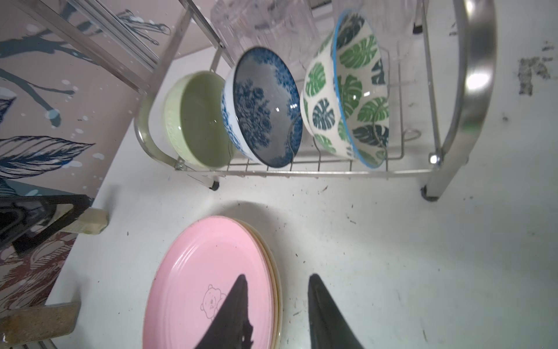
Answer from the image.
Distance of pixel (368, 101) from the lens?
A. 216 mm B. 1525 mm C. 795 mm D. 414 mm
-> A
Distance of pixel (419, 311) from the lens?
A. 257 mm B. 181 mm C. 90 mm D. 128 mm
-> B
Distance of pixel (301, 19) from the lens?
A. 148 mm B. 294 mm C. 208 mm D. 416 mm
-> C
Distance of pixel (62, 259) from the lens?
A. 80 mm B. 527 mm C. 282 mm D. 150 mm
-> B
